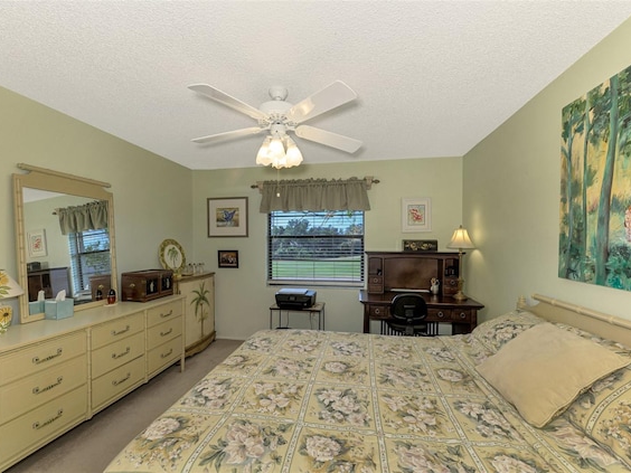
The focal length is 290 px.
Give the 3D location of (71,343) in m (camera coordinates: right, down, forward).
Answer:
(-1.74, 0.76, 2.00)

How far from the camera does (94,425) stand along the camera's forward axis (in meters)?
2.22

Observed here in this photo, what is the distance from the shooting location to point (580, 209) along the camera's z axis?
1.72 meters

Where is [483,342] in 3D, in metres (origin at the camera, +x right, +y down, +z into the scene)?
(1.13, 0.71, 1.98)

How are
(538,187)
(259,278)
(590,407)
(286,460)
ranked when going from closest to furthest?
(286,460) → (590,407) → (538,187) → (259,278)

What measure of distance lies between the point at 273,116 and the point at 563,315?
2.16 metres

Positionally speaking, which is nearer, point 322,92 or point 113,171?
point 322,92

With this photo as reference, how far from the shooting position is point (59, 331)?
1920mm

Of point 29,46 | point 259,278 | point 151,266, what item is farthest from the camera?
point 259,278

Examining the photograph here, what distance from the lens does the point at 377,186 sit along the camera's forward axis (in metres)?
3.94

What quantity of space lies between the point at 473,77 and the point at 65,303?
3427 mm

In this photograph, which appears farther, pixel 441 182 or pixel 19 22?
pixel 441 182

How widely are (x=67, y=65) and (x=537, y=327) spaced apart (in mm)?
3165

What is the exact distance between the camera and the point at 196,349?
365 centimetres

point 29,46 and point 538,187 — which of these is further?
point 538,187

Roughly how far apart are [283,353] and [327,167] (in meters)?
2.69

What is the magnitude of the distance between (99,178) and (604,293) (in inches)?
154

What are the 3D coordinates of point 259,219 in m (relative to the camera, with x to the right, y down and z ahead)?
(-0.83, -0.25, 4.17)

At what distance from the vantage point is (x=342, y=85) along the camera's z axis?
1.35m

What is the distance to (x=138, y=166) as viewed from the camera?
323 cm

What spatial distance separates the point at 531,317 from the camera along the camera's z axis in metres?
1.94

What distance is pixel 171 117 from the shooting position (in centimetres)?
247

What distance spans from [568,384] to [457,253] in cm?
245
